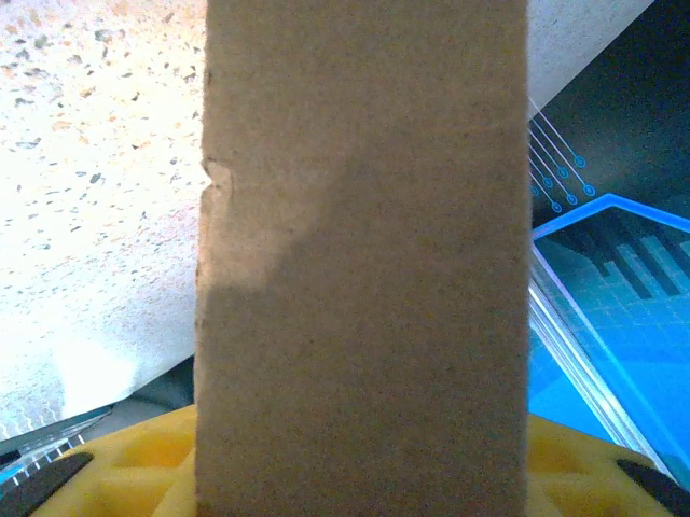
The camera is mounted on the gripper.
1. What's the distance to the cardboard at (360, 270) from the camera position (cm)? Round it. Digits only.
5
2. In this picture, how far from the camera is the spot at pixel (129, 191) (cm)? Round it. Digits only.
15
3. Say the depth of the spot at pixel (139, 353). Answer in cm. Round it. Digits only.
41
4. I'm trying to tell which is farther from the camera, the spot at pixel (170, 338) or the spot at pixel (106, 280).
spot at pixel (170, 338)
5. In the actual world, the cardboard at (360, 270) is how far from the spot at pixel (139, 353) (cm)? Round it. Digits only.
42
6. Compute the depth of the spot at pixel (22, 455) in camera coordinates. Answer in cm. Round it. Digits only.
52
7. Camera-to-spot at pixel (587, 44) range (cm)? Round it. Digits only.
37
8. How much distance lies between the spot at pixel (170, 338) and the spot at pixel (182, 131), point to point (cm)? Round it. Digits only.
35
